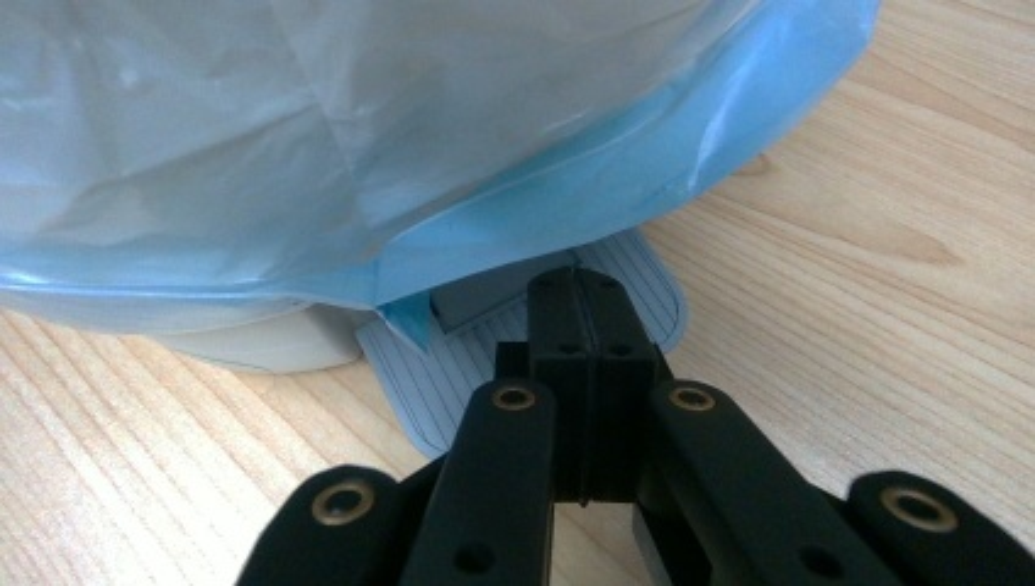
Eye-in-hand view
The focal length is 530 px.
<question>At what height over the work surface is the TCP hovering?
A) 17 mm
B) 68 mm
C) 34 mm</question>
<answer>A</answer>
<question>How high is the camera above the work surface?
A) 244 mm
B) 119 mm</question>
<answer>B</answer>
